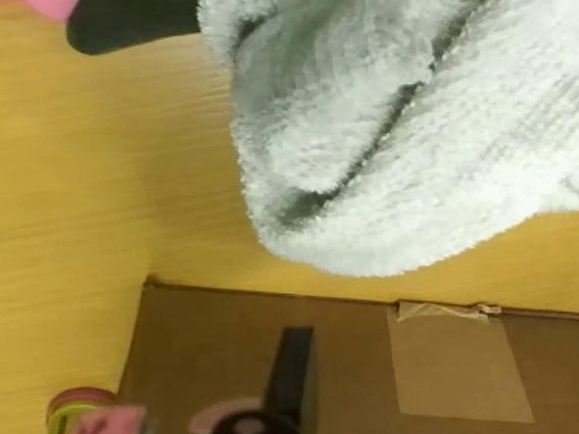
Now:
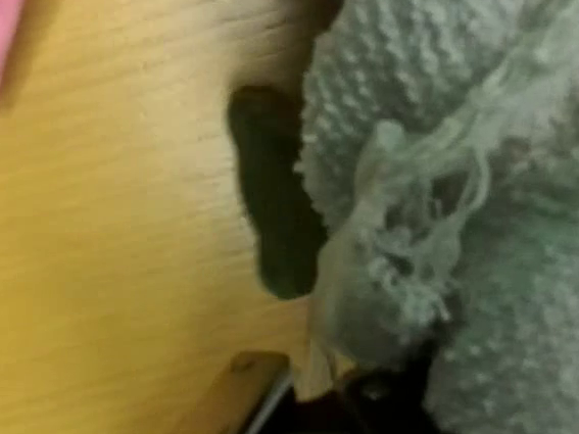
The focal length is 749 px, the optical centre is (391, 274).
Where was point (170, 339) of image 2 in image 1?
[191, 179]
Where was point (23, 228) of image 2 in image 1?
[92, 90]
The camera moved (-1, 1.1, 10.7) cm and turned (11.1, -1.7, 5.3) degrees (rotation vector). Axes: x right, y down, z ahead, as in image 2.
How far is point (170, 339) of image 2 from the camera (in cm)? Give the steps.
Match in image 1: (191, 179)
Lens distortion: small
With the camera's turn undone = (191, 179) rotated by (-11.1, 1.7, -5.3) degrees = (214, 342)
Parallax in x = 214 − 170 = 44 px
Pixels from centre = 214 − 391 = -177 px
Depth = (focal length × move right − pixels from centre × move ahead) / parallax = (749 × (-1) − (-177) × 10.7) / 44 = (-749 − (-1893.9)) / 44 = 1144.9 / 44 = 26.0 cm
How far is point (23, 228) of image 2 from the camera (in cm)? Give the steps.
Match in image 1: (92, 90)
Lens distortion: small
With the camera's turn undone = (92, 90) rotated by (-11.1, 1.7, -5.3) degrees = (116, 266)
Parallax in x = 116 − 23 = 93 px
Pixels from centre = 116 − 391 = -275 px
Depth = (focal length × move right − pixels from centre × move ahead) / parallax = (749 × (-1) − (-275) × 10.7) / 93 = (-749 − (-2942.5)) / 93 = 2193.5 / 93 = 23.6 cm
